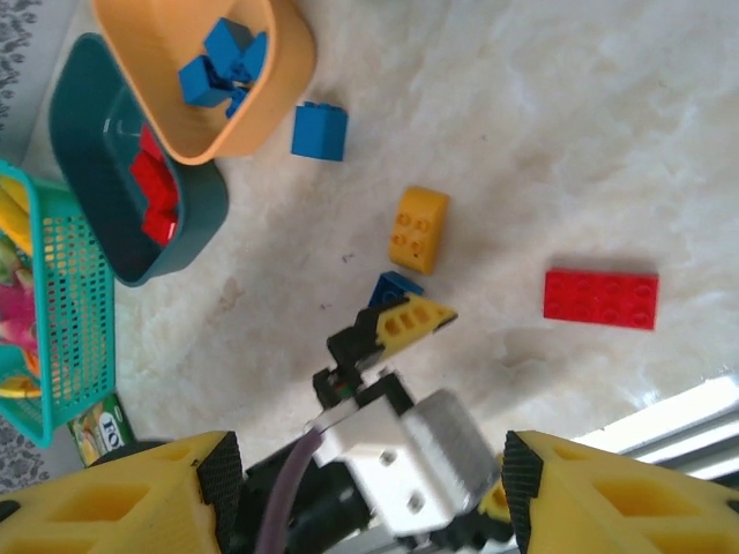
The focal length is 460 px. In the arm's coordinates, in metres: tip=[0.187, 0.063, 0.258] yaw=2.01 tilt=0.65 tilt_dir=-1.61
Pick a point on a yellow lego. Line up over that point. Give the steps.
Yellow lego: pixel (422, 208)
Going straight down, the gripper lands at: (575, 286)
Error right in the image ≈ -0.107 m
Error up in the image ≈ 0.047 m
Image right, in the arm's axes = (cos(yaw), sin(yaw)) = (cos(2.01), sin(2.01)) = (-0.425, 0.905)
Image up, in the arm's axes = (-sin(yaw), cos(yaw)) = (-0.905, -0.425)
Move = error right × image right + error up × image up = -0.107 × (-0.425, 0.905) + 0.047 × (-0.905, -0.425) = (0.003, -0.117) m
Target = tip + move = (0.187, 0.063) + (0.003, -0.117) = (0.190, -0.054) m
Distance to move = √(0.003² + (-0.117)²) = 0.117 m
Already lined up (within 0.02 m)? 0.117 ≥ 0.02, so no
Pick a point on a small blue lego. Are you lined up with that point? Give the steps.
Small blue lego: pixel (203, 89)
Going straight down, the gripper lands at: (575, 286)
Error right in the image ≈ -0.321 m
Error up in the image ≈ 0.156 m
Image right, in the arm's axes = (cos(yaw), sin(yaw)) = (cos(2.01), sin(2.01)) = (-0.425, 0.905)
Image up, in the arm's axes = (-sin(yaw), cos(yaw)) = (-0.905, -0.425)
Move = error right × image right + error up × image up = -0.321 × (-0.425, 0.905) + 0.156 × (-0.905, -0.425) = (-0.005, -0.357) m
Target = tip + move = (0.187, 0.063) + (-0.005, -0.357) = (0.182, -0.294) m
Distance to move = √((-0.005)² + (-0.357)²) = 0.357 m
Lined up (within 0.02 m)? 0.357 ≥ 0.02, so no
